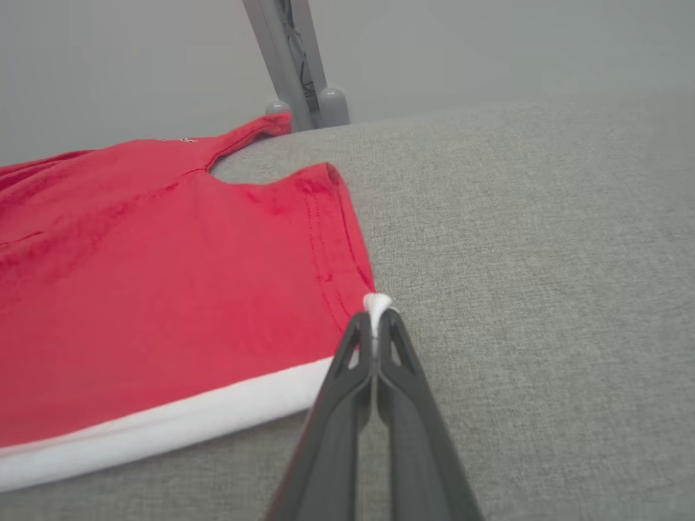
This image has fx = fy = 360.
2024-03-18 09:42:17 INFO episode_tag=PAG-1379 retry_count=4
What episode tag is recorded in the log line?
The recorded episode tag is PAG-1379.
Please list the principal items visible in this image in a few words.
Red and white garment, gripper, grey structure, grey fabric-like surface
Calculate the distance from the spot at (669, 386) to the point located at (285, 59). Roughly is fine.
509 millimetres.
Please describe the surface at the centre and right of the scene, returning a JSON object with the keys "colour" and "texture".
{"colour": "grey", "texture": "woven, fabric-like"}
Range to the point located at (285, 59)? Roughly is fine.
473 millimetres.
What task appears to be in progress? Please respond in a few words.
Grasping a garment, perhaps to fold it
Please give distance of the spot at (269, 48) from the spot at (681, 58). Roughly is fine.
562 millimetres.
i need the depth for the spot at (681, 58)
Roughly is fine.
452 millimetres.
